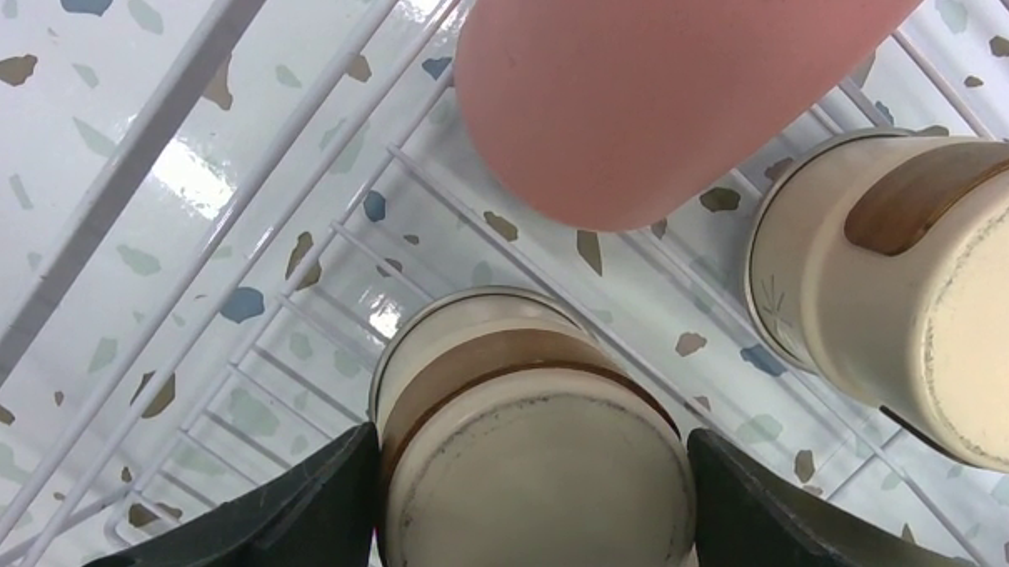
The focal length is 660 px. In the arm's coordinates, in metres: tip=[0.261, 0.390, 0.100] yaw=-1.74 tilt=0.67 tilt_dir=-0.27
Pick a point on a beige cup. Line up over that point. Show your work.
Beige cup: at (534, 531)
Going straight down, the gripper lands at: (535, 445)
Error right in the image ≈ -0.002 m
Error up in the image ≈ -0.005 m
Image right, in the arm's axes = (cos(yaw), sin(yaw)) = (cos(-1.74), sin(-1.74)) = (-0.168, -0.986)
Image up, in the arm's axes = (-sin(yaw), cos(yaw)) = (0.986, -0.168)
Move = error right × image right + error up × image up = -0.002 × (-0.168, -0.986) + (-0.005) × (0.986, -0.168) = (-0.005, 0.003) m
New position = tip + move = (0.261, 0.390) + (-0.005, 0.003) = (0.256, 0.393) m
Distance to move = √((-0.005)² + 0.003²) = 0.006 m
Lined up to begin with (within 0.02 m)? 0.006 < 0.02, so yes
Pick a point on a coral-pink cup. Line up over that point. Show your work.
Coral-pink cup: at (619, 80)
Going straight down, the gripper lands at: (535, 445)
Error right in the image ≈ 0.015 m
Error up in the image ≈ 0.075 m
Image right, in the arm's axes = (cos(yaw), sin(yaw)) = (cos(-1.74), sin(-1.74)) = (-0.168, -0.986)
Image up, in the arm's axes = (-sin(yaw), cos(yaw)) = (0.986, -0.168)
Move = error right × image right + error up × image up = 0.015 × (-0.168, -0.986) + 0.075 × (0.986, -0.168) = (0.071, -0.027) m
New position = tip + move = (0.261, 0.390) + (0.071, -0.027) = (0.332, 0.363) m
Distance to move = √(0.071² + (-0.027)²) = 0.076 m
Lined up to begin with (within 0.02 m)? 0.076 ≥ 0.02, so no
